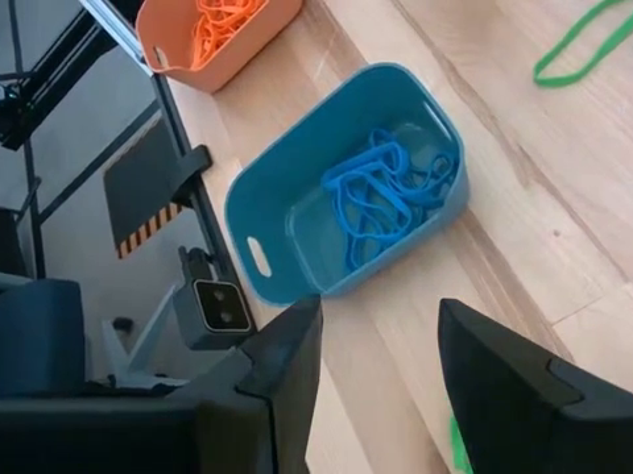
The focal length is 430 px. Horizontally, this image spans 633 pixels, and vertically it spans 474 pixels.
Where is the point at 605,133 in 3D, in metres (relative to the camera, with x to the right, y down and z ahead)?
(0.167, -0.060, 0.236)

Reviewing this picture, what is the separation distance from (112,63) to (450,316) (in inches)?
102.49

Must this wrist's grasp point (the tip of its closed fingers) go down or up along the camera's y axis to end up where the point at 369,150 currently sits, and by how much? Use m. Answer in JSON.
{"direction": "up", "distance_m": 0.078}

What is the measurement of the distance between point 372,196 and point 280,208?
74mm

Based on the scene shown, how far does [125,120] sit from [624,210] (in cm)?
221.7

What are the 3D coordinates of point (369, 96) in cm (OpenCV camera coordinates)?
(3.5, -9.2, 27.8)

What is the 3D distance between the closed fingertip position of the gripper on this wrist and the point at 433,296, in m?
0.173

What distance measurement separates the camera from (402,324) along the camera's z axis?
0.277 m

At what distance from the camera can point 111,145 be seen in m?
2.097

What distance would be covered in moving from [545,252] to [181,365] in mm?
1416

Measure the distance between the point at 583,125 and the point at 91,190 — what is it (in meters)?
2.228

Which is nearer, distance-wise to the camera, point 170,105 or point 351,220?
point 351,220

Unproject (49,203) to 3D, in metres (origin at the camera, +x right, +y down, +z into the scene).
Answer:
(-1.386, -0.175, 2.296)

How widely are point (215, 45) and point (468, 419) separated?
0.409 m

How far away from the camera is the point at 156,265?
5.625 ft

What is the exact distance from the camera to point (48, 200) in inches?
90.94

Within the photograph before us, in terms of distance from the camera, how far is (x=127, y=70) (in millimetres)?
2182

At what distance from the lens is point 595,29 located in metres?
0.251

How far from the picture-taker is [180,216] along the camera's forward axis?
1701 mm

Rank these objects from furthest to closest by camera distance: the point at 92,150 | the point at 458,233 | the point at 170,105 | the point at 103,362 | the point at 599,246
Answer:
the point at 92,150 → the point at 103,362 → the point at 170,105 → the point at 458,233 → the point at 599,246

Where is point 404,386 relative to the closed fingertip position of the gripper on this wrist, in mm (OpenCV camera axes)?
(39, 76, 160)

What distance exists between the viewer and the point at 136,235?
1.829 meters

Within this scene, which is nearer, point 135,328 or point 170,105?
point 170,105

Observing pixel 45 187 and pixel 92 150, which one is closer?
pixel 92 150

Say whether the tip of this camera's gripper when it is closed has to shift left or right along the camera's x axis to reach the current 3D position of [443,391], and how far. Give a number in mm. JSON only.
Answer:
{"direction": "right", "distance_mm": 60}

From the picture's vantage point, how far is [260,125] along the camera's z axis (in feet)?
1.268

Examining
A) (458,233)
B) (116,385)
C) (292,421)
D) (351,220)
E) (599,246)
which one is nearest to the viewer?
(292,421)
